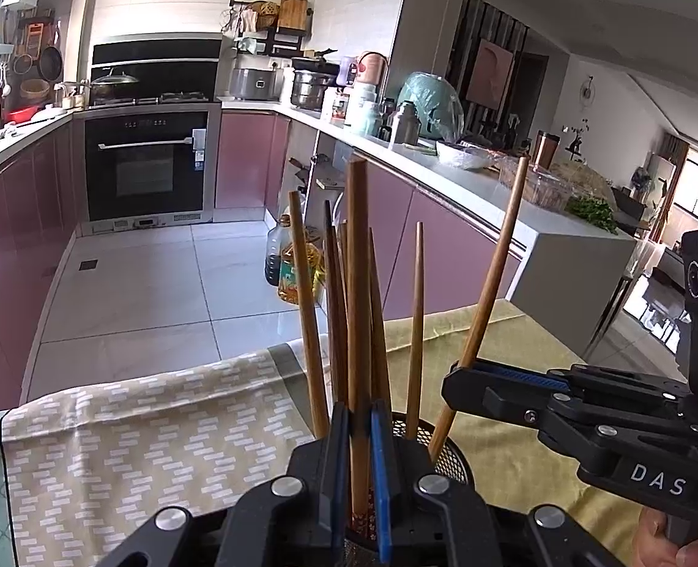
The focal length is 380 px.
Q1. Report the depth value at the surface at column 346, row 41. Roughly is fine. Write numbers in words.
A1. One thousand eight hundred fifty-five millimetres

Q2. Find the distance between the surface at column 452, row 104 and the camera. Roughly is fine. Write numbers in words.
A2. One thousand five hundred seventeen millimetres

Q3. Check whether the distance from the camera to the surface at column 249, row 506 exceeds 200 millimetres. Write 1 for yes and 0 for no.
A3. 0

Q4. Please tell me the depth of the surface at column 48, row 416 as seen from the camera. Roughly is fine. Write numbers in words.
A4. Two hundred twenty-two millimetres

